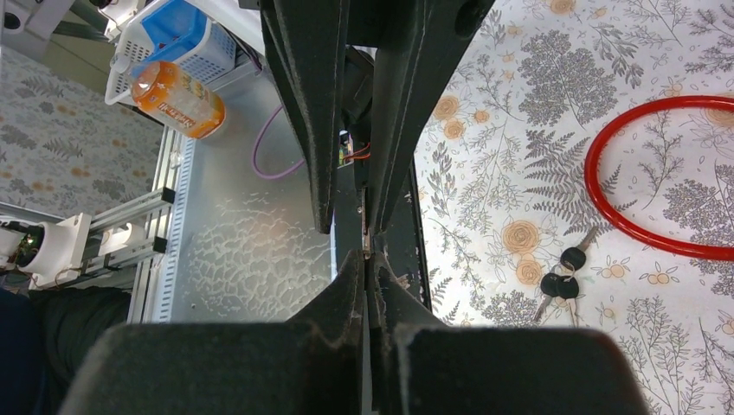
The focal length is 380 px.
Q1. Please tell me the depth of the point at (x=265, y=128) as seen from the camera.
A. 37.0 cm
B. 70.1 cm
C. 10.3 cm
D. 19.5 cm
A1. B. 70.1 cm

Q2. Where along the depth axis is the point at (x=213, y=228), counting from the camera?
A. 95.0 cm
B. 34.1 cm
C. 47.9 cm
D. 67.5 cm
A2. D. 67.5 cm

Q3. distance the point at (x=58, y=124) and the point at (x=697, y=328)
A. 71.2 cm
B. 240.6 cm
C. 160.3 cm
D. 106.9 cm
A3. B. 240.6 cm

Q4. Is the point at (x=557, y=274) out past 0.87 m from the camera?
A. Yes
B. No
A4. B. No

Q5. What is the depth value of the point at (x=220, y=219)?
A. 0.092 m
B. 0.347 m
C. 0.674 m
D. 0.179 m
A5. C. 0.674 m

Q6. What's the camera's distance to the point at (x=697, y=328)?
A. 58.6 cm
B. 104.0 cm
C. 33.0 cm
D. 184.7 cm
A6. C. 33.0 cm

